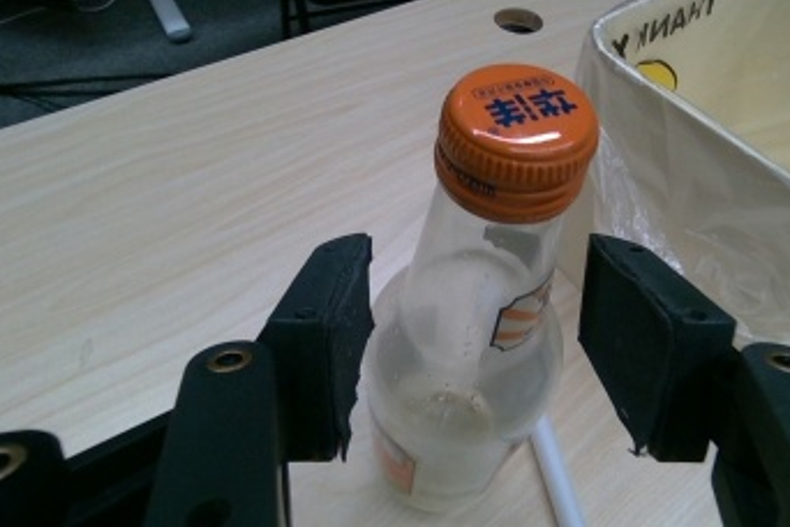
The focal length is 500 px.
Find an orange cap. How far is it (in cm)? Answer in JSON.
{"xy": [520, 125], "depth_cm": 7.3}
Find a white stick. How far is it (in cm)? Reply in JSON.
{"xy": [546, 449], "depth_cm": 24.7}
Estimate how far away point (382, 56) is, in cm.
45.3
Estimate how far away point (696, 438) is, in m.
0.078
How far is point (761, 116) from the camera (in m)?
0.315
